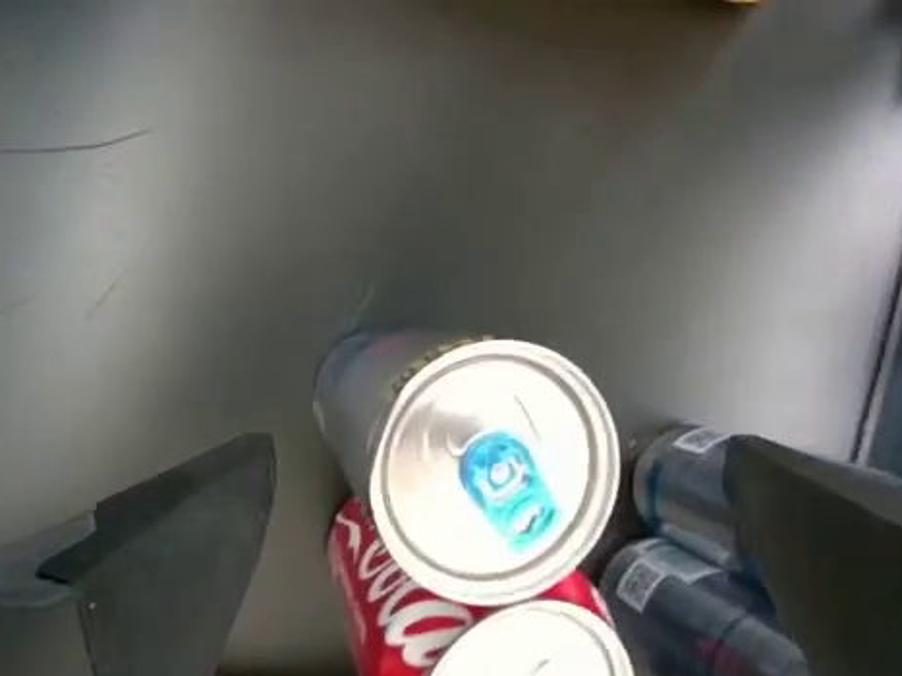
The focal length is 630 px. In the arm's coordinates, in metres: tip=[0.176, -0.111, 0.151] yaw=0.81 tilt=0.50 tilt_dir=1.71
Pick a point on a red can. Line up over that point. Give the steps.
Red can: pixel (464, 622)
Going straight down, the gripper lands at: (478, 455)
Offset right in the picture ≈ 0.003 m
Offset up in the picture ≈ -0.038 m
Picture right, in the arm's axes = (cos(yaw), sin(yaw)) = (cos(0.81), sin(0.81)) = (0.689, 0.724)
Picture up, in the arm's axes = (-sin(yaw), cos(yaw)) = (-0.724, 0.689)
Move = offset right · picture right + offset up · picture up = 0.003 · (0.689, 0.724) + (-0.038) · (-0.724, 0.689) = (0.030, -0.024) m
New position = tip + move = (0.176, -0.111) + (0.030, -0.024) = (0.206, -0.135) m
Length of the move = √(0.030² + (-0.024)²) = 0.038 m
Already lined up (within 0.02 m)? 0.038 ≥ 0.02, so no
